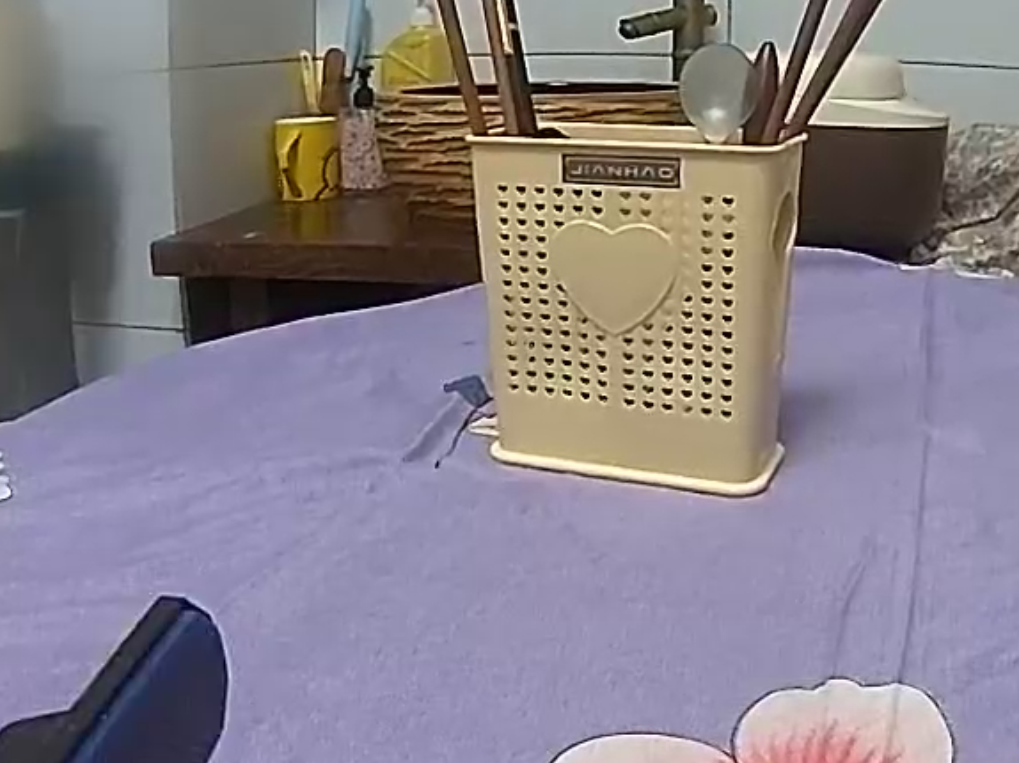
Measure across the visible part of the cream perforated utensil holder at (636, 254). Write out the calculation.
True size ≈ 13.4 cm
Edge pixels: (488, 295), (787, 318)
Apparent size = sqrt((787 - 488)^2 + (318 - 295)^2) = 300 px
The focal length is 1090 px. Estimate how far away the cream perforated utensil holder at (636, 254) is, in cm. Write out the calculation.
Depth = focal length * true size / apparent size = 1090 * 13.4 / 300 = 48.7 cm
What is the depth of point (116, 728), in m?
0.08
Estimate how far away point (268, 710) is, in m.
0.31
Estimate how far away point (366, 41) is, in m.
1.46
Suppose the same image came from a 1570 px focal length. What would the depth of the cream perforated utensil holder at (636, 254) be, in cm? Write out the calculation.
Depth = focal length * true size / apparent size = 1570 * 13.4 / 300 = 70.1 cm
